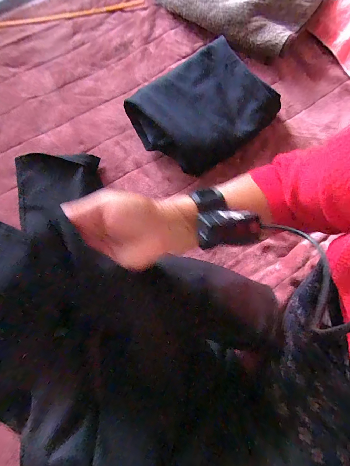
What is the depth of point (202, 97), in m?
0.57
